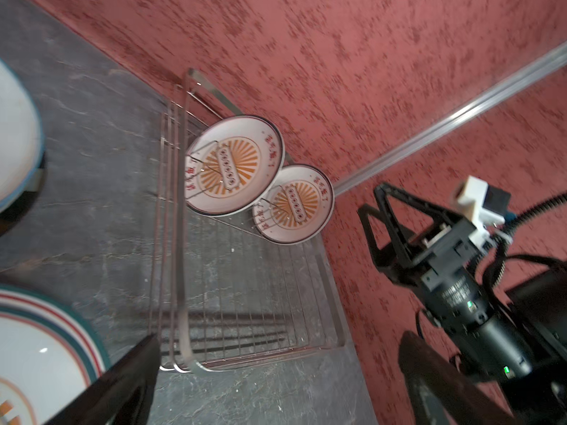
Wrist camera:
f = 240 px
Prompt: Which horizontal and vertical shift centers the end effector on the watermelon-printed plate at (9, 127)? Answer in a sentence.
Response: You point straight at the watermelon-printed plate at (9, 127) after moving 24.5 cm to the left and 5.1 cm up.

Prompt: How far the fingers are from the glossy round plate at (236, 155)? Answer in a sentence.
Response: The gap between the jaw tips and the glossy round plate at (236, 155) is about 33.0 cm.

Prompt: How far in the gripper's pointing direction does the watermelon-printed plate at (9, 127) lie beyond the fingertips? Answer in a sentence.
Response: Measured along the approach axis, the fingertips are short of the watermelon-printed plate at (9, 127) by 16.3 cm.

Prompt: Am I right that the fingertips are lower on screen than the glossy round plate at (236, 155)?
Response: Yes.

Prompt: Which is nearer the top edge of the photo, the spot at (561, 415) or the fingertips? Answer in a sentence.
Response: The fingertips are nearer the top of the photo than the spot at (561, 415).

